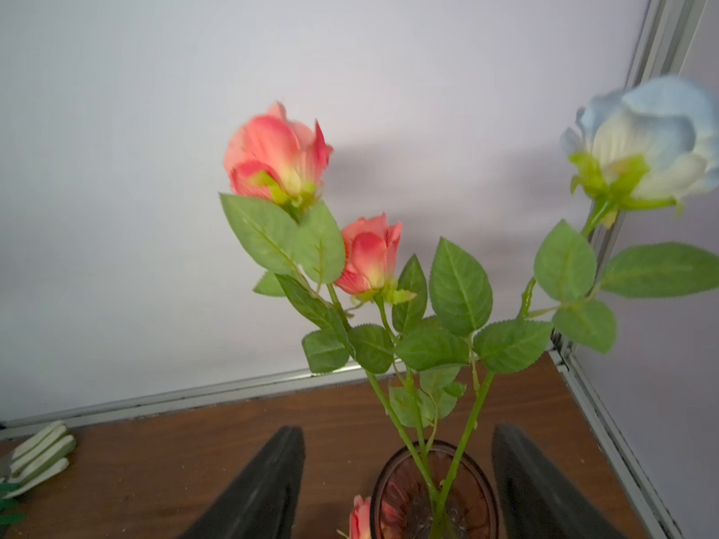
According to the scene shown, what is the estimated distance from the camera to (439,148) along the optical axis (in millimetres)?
331

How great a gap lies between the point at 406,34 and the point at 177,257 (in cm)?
36.5

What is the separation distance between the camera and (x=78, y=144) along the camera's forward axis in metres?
0.332

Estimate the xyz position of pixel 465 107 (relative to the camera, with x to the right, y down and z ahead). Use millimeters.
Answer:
(111, -157, 307)

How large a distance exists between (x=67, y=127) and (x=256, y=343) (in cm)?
34.0

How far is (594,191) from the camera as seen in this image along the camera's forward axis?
0.579 feet

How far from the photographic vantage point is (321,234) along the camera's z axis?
7.76 inches

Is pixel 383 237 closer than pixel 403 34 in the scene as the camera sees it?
Yes

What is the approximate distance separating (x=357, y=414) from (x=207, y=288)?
310mm

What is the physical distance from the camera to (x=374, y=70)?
290mm

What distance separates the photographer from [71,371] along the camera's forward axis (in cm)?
57.0

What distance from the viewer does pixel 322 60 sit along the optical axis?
11.26 inches

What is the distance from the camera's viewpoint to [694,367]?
28.9cm

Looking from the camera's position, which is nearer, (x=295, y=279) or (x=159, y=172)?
(x=295, y=279)

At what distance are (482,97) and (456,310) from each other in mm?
232

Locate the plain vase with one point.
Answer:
[407, 512]

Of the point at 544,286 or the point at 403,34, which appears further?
the point at 403,34

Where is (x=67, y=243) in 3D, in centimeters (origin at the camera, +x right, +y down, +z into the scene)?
(-36.1, -3.0, 40.5)
